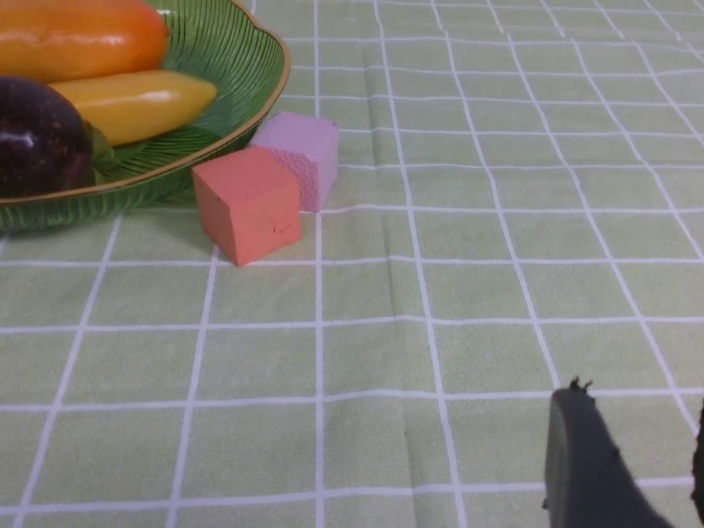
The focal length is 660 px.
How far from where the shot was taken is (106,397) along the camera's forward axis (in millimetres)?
256

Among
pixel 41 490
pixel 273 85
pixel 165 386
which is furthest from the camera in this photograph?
pixel 273 85

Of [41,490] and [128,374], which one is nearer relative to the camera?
[41,490]

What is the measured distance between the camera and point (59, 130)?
297 mm

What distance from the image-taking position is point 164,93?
0.36 metres

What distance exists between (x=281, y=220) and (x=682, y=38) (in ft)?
1.30

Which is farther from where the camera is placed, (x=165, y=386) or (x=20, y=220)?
(x=20, y=220)

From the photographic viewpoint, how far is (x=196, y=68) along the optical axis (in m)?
0.43

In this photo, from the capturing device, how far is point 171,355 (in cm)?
27.2

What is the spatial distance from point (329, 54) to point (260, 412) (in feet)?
0.98

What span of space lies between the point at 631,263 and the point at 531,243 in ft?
0.16

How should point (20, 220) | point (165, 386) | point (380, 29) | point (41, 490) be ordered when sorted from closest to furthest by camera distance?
point (41, 490)
point (165, 386)
point (20, 220)
point (380, 29)

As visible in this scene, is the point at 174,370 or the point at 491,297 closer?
the point at 174,370

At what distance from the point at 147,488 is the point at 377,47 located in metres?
0.35

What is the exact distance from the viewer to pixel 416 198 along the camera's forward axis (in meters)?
0.35

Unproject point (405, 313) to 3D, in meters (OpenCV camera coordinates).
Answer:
(0.024, 0.022, 0.294)

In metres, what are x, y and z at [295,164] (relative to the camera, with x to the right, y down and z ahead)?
(-0.027, -0.048, 0.322)

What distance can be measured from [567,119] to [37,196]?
30.7 cm

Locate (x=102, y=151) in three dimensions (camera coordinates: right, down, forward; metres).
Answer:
(-0.120, -0.054, 0.330)

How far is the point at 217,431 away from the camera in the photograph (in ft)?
0.81

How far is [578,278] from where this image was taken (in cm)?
31.5

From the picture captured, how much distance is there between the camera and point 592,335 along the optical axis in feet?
0.95

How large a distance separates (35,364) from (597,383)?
0.738 feet
